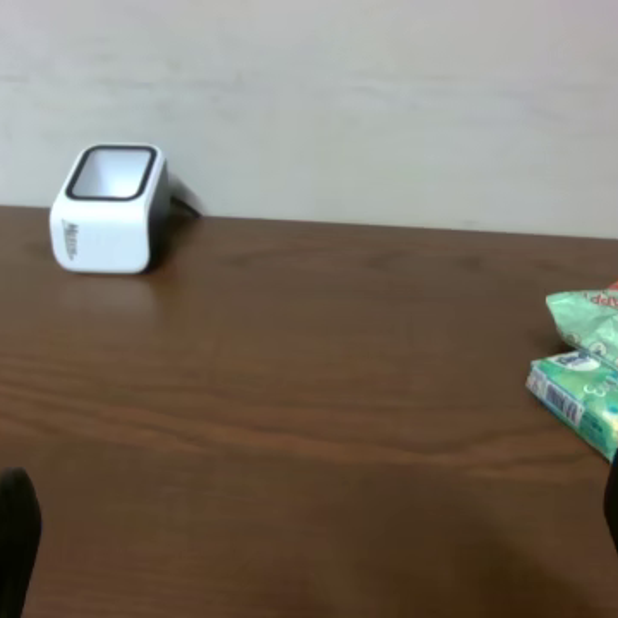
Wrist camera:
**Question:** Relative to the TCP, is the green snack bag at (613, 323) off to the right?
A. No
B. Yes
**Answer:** B.

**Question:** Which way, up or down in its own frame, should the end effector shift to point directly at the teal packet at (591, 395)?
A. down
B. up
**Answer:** A.

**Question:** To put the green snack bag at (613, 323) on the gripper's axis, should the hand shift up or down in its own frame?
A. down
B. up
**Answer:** A.

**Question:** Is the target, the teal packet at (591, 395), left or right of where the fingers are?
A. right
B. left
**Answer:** A.

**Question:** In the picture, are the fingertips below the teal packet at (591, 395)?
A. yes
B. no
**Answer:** A.

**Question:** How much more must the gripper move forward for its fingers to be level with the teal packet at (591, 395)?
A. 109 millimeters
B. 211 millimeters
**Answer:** B.

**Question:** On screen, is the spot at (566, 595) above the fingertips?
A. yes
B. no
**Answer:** B.

